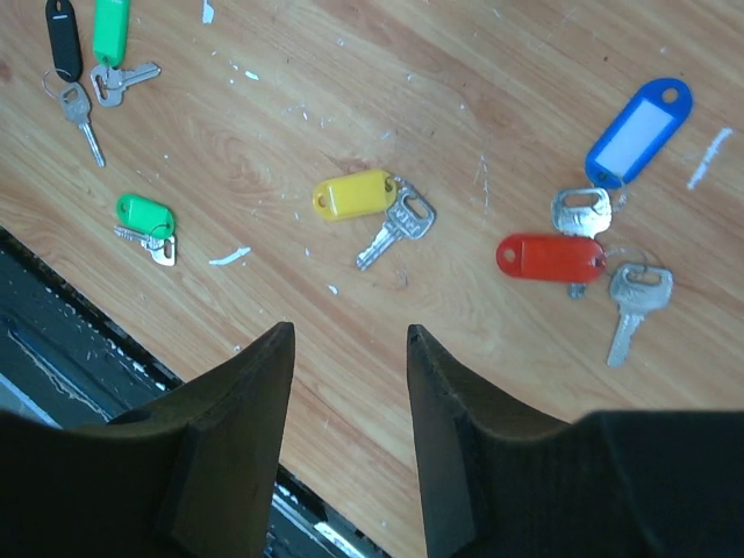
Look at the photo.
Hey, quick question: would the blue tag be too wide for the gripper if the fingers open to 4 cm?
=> no
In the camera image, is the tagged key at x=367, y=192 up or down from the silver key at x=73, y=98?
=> down
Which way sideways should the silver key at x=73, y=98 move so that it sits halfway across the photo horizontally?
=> right
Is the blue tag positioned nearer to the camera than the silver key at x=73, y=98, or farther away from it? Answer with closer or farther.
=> closer
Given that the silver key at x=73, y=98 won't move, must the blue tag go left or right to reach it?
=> left
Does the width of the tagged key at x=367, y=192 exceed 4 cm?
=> no
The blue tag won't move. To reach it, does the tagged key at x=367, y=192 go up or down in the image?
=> up
